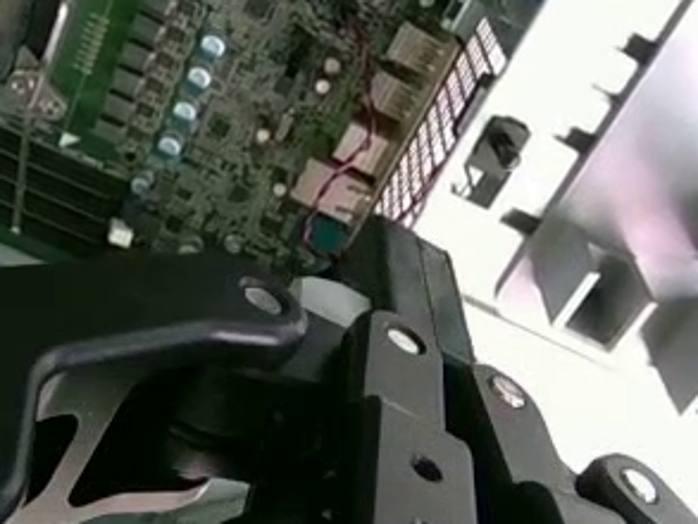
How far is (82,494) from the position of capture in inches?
3.99

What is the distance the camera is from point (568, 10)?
18.5 cm

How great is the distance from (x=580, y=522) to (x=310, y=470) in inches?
1.19

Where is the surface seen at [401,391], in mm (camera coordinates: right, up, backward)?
(6, -15, -107)

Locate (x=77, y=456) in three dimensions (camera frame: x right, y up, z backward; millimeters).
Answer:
(-28, -20, -96)

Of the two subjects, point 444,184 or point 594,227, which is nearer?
point 444,184

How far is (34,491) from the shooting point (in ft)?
0.304

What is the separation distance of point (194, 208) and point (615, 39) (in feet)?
0.556

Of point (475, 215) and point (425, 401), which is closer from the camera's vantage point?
point (425, 401)

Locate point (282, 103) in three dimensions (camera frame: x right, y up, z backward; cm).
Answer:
(-2.4, 5.7, -34.9)

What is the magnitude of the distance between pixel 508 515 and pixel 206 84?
26.0 centimetres

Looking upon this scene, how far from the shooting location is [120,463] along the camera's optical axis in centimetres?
10.6

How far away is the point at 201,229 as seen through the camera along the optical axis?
0.372 meters

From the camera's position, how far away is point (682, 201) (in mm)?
382

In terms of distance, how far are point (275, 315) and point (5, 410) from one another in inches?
1.56

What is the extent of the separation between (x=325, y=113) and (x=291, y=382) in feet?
0.814

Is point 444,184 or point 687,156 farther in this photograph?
point 687,156

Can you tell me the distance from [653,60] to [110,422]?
30.1cm

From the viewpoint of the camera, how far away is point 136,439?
10.7cm

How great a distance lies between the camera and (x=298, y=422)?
110 mm

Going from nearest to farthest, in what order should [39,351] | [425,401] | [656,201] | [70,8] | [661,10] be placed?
[39,351]
[425,401]
[70,8]
[661,10]
[656,201]

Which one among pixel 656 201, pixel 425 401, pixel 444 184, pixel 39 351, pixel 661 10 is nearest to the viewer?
pixel 39 351

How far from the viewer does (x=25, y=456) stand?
75 millimetres
